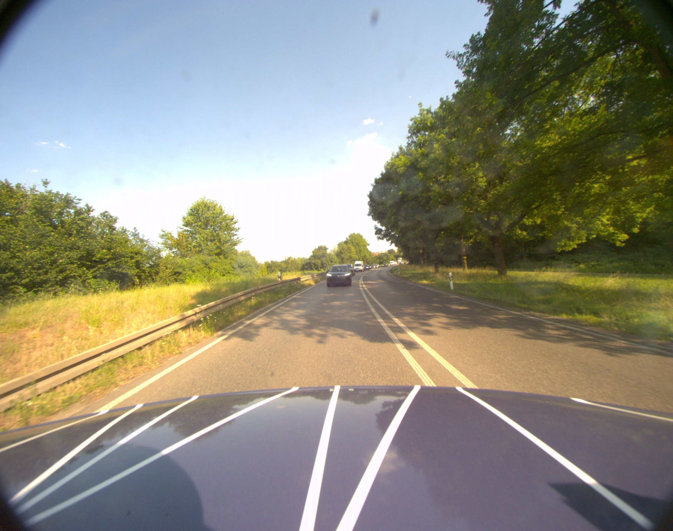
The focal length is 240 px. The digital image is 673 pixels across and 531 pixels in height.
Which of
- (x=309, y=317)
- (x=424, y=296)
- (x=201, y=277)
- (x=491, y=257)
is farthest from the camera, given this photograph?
(x=491, y=257)

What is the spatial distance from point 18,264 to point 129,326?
33.9ft

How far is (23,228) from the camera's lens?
11.7m

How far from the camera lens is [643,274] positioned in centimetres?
1757

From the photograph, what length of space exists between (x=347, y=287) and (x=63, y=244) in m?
16.0

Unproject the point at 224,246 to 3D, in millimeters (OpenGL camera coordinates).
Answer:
(-12284, 2292, -25651)

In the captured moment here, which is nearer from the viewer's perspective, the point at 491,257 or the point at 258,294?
the point at 258,294

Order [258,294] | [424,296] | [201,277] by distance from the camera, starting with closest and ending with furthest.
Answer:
[258,294]
[424,296]
[201,277]

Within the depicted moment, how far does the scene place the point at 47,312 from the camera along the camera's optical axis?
6.10 meters

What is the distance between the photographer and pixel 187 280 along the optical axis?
63.2 feet

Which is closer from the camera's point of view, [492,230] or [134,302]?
[134,302]

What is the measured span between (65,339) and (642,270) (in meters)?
34.1

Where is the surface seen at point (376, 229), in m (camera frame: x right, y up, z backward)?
(4.80, 4.87, -29.41)

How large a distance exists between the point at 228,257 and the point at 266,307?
1789 centimetres

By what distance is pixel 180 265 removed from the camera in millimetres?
20361

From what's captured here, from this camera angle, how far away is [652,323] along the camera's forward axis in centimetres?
559

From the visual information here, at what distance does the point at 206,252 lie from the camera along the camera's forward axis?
24.0 metres

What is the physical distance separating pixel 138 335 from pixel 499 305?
36.5 ft

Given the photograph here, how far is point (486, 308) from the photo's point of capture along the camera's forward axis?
8.33 meters

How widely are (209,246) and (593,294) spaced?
27200mm

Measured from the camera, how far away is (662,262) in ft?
63.8

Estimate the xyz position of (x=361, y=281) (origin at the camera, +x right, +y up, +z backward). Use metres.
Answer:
(2.25, -1.29, -22.35)

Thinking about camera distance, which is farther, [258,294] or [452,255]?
[452,255]
